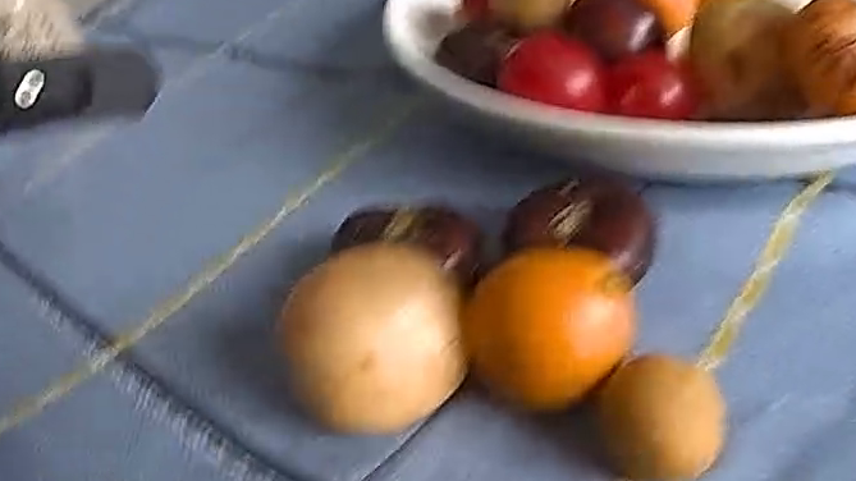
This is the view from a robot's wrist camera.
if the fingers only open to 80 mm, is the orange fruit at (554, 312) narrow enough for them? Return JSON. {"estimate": true}
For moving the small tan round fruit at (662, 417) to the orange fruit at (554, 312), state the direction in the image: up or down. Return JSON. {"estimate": "up"}
